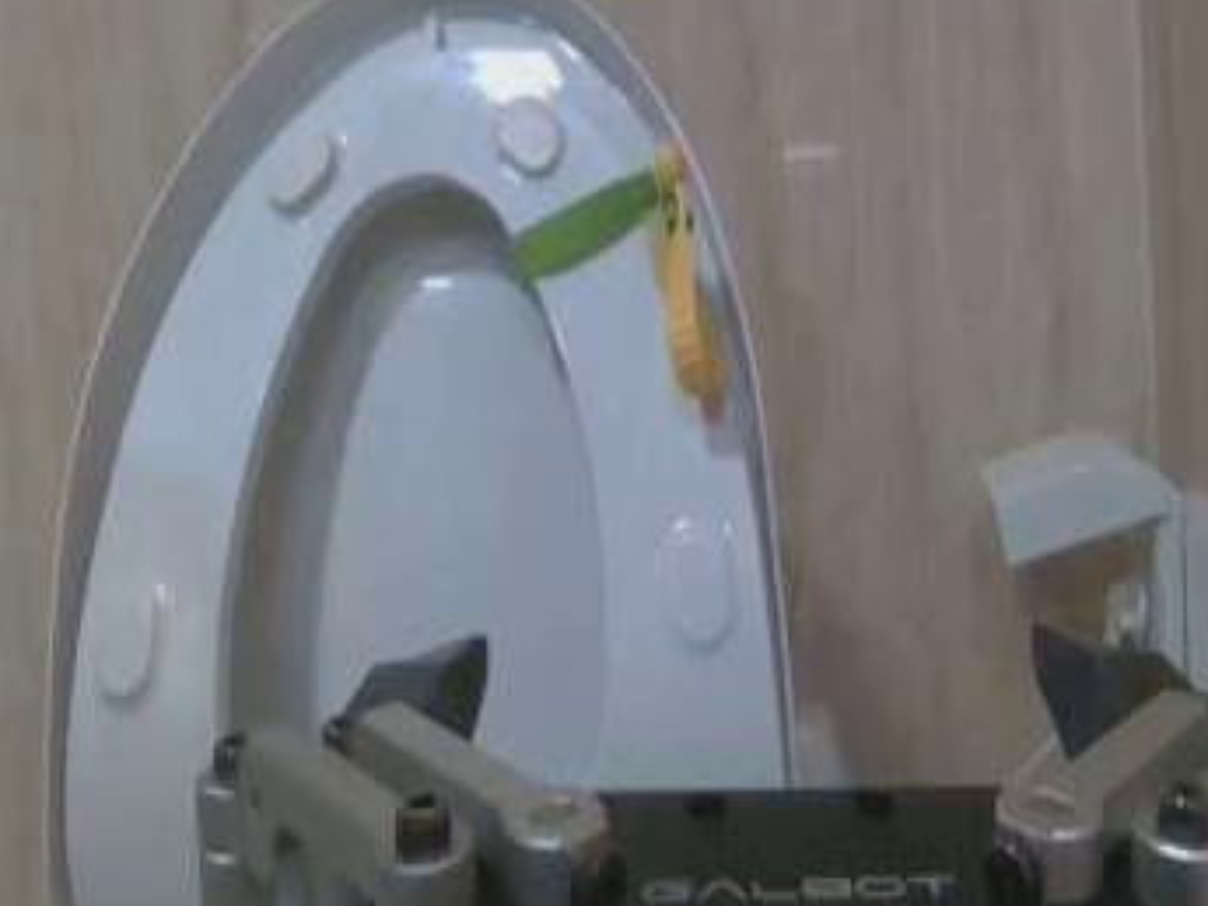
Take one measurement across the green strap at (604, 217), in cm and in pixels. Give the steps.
True span ≈ 8.1 cm
Edge pixels: (518, 265), (656, 189)
Span in the image = √((656 - 518)² + (265 - 189)²) = 158 px
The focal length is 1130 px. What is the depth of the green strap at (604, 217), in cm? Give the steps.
Distance from the camera = focal length · true span / span in the image = 1130 · 8.1 / 158 = 57.9 cm
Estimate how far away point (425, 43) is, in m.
0.677
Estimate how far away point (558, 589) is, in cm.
62.2
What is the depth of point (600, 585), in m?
0.618
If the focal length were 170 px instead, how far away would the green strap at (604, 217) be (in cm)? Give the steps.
Distance from the camera = focal length · true span / span in the image = 170 · 8.1 / 158 = 8.7 cm
